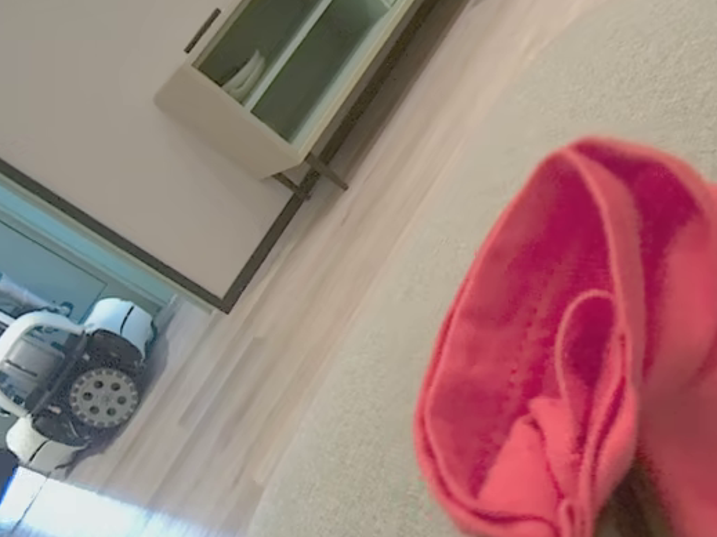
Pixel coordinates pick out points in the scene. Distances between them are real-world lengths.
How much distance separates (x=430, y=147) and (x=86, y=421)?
1530 millimetres

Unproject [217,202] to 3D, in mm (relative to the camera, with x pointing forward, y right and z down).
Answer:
(2448, -418, -192)

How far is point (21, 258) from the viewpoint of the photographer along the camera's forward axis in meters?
2.817

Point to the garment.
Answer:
(565,396)

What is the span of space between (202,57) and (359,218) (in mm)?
626

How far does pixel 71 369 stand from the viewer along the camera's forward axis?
248.9cm

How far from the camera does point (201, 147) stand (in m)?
2.408

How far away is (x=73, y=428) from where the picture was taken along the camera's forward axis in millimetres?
2565

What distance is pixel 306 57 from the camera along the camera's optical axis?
91.33 inches

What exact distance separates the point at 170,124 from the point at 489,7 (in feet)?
3.320

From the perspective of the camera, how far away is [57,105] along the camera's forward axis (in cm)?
227.4

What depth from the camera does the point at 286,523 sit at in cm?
40.3

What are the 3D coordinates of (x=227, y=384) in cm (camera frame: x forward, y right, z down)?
(204.3, -35.4, 32.7)

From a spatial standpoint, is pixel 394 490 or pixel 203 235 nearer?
pixel 394 490

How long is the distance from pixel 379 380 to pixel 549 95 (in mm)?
208

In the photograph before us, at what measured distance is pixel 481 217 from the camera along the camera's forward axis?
16.08 inches
